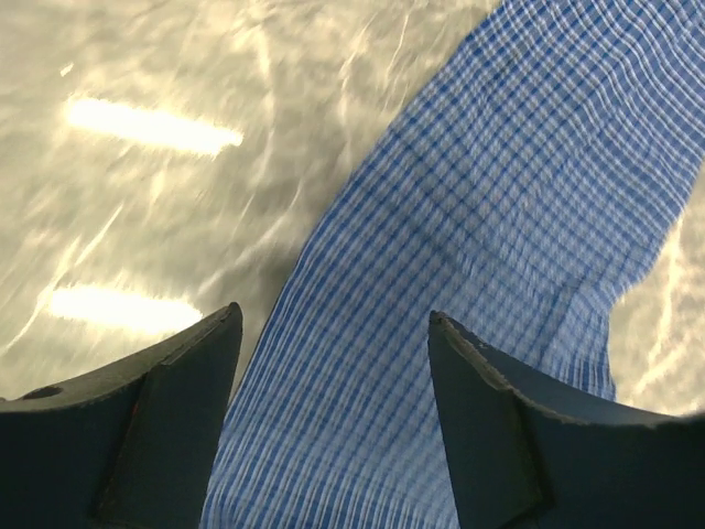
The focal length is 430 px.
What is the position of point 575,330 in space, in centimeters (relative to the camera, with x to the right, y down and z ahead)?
(12.8, 3.6, 24.4)

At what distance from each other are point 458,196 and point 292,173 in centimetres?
8.1

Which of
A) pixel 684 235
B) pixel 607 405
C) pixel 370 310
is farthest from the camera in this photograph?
pixel 684 235

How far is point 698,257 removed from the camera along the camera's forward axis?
0.823 ft

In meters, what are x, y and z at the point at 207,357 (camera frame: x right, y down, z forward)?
(-0.038, 0.024, 0.115)

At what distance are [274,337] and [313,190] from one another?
0.072 metres

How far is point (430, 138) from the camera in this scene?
201 millimetres

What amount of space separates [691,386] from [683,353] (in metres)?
0.027

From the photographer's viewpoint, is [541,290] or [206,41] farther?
[541,290]

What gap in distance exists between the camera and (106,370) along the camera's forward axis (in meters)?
0.090

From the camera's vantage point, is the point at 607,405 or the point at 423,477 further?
the point at 423,477

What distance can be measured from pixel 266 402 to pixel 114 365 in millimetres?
124

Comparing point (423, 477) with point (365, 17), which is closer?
point (365, 17)

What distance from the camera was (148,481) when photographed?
3.27 inches

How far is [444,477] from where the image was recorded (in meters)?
0.243

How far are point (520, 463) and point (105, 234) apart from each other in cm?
17.9

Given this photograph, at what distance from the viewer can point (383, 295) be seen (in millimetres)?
214

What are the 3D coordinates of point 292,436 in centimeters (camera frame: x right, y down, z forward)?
(-2.9, 8.4, 21.3)

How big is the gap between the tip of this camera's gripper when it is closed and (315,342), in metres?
0.066

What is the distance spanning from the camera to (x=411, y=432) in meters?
0.228

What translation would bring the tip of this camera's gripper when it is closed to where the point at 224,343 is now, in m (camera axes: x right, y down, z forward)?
(-0.032, 0.005, -0.020)

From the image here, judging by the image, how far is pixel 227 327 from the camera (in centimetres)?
13.3

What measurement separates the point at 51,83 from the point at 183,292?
0.317 feet

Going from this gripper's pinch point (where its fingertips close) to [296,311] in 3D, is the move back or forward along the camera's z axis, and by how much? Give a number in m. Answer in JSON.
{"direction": "forward", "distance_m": 0.057}

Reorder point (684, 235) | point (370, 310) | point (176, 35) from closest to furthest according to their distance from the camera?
point (176, 35) < point (370, 310) < point (684, 235)

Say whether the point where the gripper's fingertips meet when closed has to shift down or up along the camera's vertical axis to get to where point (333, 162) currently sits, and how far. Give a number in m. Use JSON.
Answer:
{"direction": "up", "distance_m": 0.065}

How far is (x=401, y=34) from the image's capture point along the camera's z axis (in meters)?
0.188
